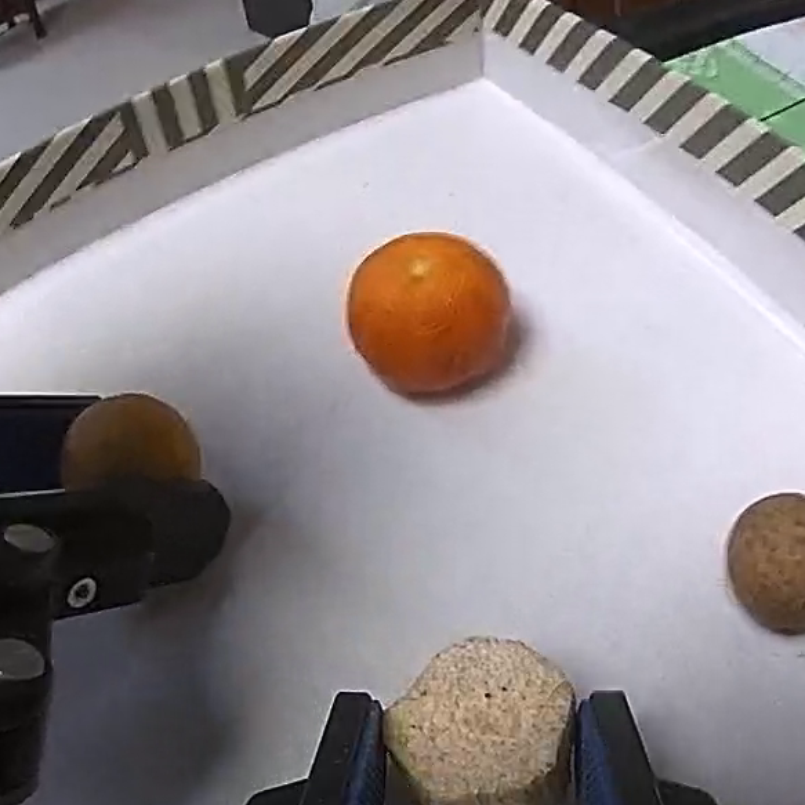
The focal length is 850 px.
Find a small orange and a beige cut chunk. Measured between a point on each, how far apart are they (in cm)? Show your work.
Small orange: at (424, 307), depth ≈ 15.3 cm
Beige cut chunk: at (478, 731), depth ≈ 11.3 cm
Offset in the image plane ≈ 6.7 cm
Depth offset = 15.3 − 11.3 = 4.0 cm
Total distance = √(offset in the image plane² + depth offset²) = √(6.7² + 4.0²) = 7.8 cm
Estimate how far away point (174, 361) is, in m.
0.18
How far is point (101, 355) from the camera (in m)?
0.18
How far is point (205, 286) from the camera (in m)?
0.19
